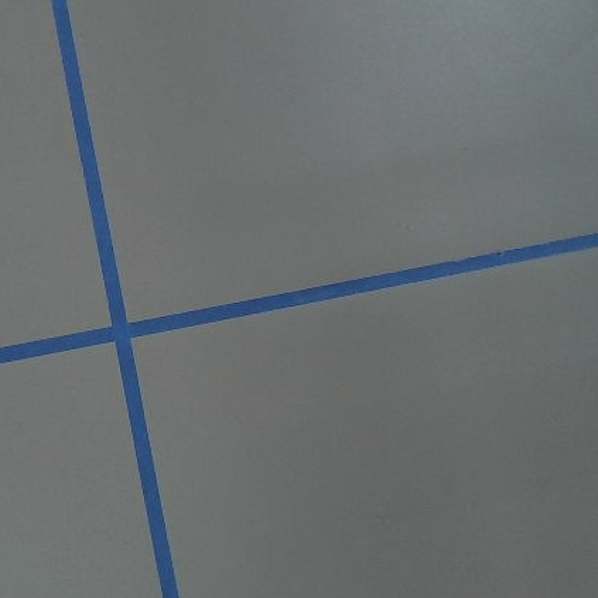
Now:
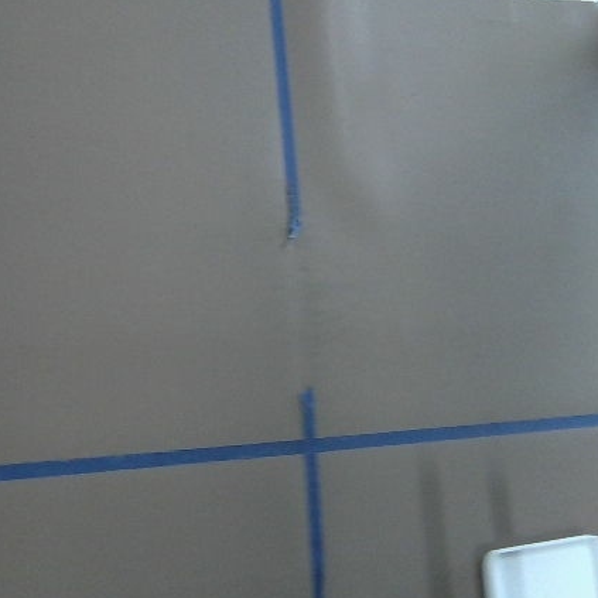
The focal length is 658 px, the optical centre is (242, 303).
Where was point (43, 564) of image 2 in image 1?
[456, 354]
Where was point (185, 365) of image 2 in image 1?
[542, 164]
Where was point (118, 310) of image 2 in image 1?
[471, 122]
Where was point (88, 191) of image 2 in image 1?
[420, 13]
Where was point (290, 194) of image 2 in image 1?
out of view
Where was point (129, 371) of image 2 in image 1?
[493, 177]
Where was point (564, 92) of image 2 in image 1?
out of view
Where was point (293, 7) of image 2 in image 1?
out of view
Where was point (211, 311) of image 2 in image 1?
[555, 110]
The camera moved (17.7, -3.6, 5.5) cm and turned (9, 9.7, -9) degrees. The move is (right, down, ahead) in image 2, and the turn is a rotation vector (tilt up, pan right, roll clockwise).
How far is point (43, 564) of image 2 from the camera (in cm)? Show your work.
Match in image 1: (456, 354)
Lens distortion: small
Corrected for the turn = (456, 354) rotated by (-9, -9.7, 9) degrees = (324, 480)
Parallax in x = 324 − 43 = 281 px
Pixels from centre = 324 − 242 = 82 px
Depth = (focal length × move right − pixels from centre × move ahead) ÷ parallax = (658 × 17.7 − 82 × 5.5) ÷ 281 = (11646.6 − 451) ÷ 281 = 11195.6 ÷ 281 = 39.8 cm
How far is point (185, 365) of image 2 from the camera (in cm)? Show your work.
Match in image 1: (542, 164)
Lens distortion: small
Corrected for the turn = (542, 164) rotated by (-9, -9.7, 9) degrees = (421, 311)
Parallax in x = 421 − 185 = 236 px
Pixels from centre = 421 − 242 = 179 px
Depth = (focal length × move right − pixels from centre × move ahead) ÷ parallax = (658 × 17.7 − 179 × 5.5) ÷ 236 = (11646.6 − 984.5) ÷ 236 = 10662.1 ÷ 236 = 45.2 cm
